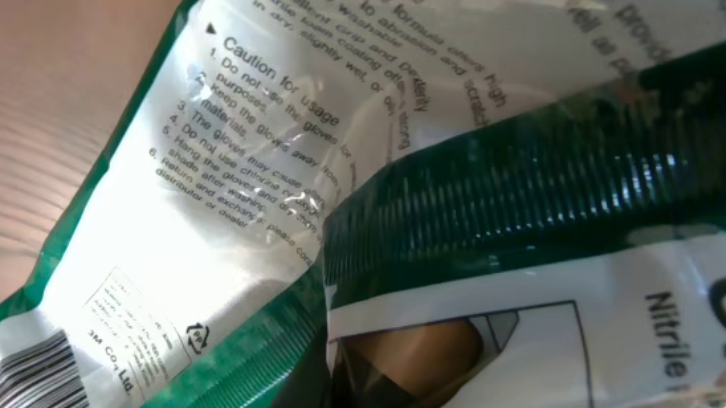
Does the camera see the spot at pixel (293, 388) from a shorter distance than the spot at pixel (138, 68)?
(1) Yes
(2) No

(1) Yes

depth from camera for the spot at pixel (24, 130)
(1) 205mm
(2) 308mm
(3) 463mm
(4) 137mm

(1) 205mm

Work out how far the spot at pixel (65, 65) is from the camera's viewpoint.
(1) 128mm
(2) 81mm
(3) 202mm
(4) 52mm

(3) 202mm

Work out how far the spot at pixel (9, 102) is from the camera's viewpoint.
(1) 201mm
(2) 92mm
(3) 42mm

(1) 201mm

quick q: the spot at pixel (61, 137) under 100mm from the cam?
(1) Yes
(2) No

(2) No

Estimate the camera's range to the spot at pixel (17, 15).
(1) 418mm
(2) 193mm

(2) 193mm

